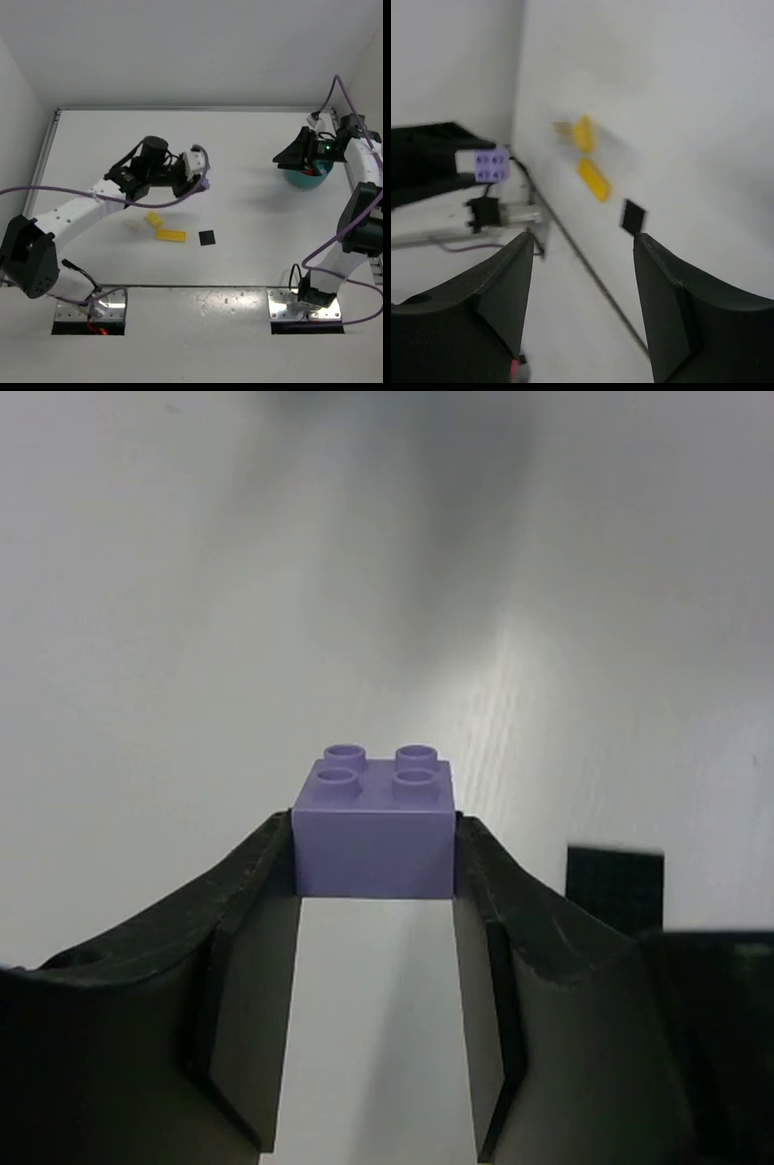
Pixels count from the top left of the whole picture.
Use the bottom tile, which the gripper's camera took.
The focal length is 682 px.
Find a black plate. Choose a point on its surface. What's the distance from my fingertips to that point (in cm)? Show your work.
Where the fingertips would meet: at (376, 833), depth: about 14.9 cm
Black plate: at (613, 888), depth: about 33.4 cm
Ahead = object depth - fingertip depth = 33.4 - 14.9 = 18.5 cm
Right of the fingertips: about 10.8 cm
Down from the fingertips: about 5.0 cm
Straight-line distance = sqrt(ahead^2 + right^2 + down^2) = sqrt(18.5^2 + 10.8^2 + 5.0^2) = 22.0 cm
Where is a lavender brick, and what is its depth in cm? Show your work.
Pixel: (375, 818)
Opposite edges: (292, 822), (455, 822)
Apparent size = 455 - 292 = 163 px
Real size: about 3.1 cm
Depth = focal length * real size / apparent size = 682 * 3.1 / 163 = 13.0 cm
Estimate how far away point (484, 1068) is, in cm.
9.0
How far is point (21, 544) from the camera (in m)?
0.424
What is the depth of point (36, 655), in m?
0.402
